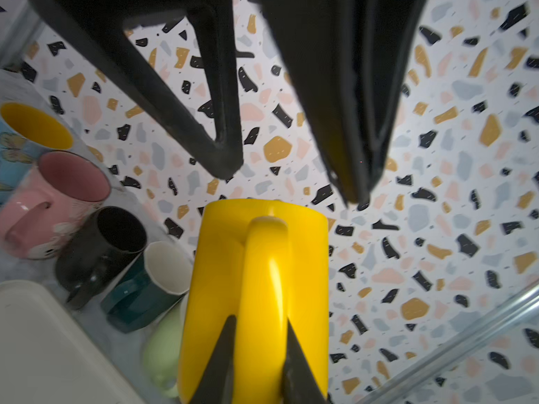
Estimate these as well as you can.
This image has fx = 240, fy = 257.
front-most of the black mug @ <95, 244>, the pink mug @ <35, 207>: The pink mug.
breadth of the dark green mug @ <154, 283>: 7.3 cm.
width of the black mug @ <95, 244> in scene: 7.5 cm.
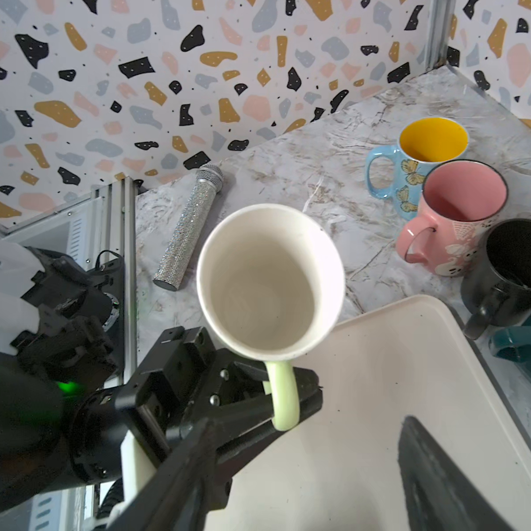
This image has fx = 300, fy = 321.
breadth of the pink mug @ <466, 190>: 7.4 cm.
